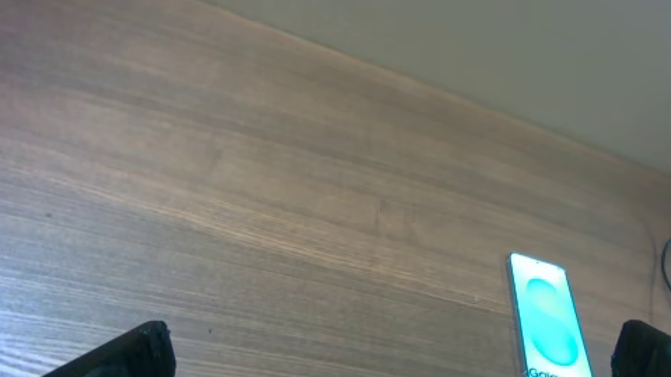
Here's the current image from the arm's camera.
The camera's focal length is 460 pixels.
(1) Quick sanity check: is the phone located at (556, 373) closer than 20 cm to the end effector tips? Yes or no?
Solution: no
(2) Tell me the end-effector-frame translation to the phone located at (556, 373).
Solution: 13.7 cm to the right / 24.4 cm down / 20.7 cm forward
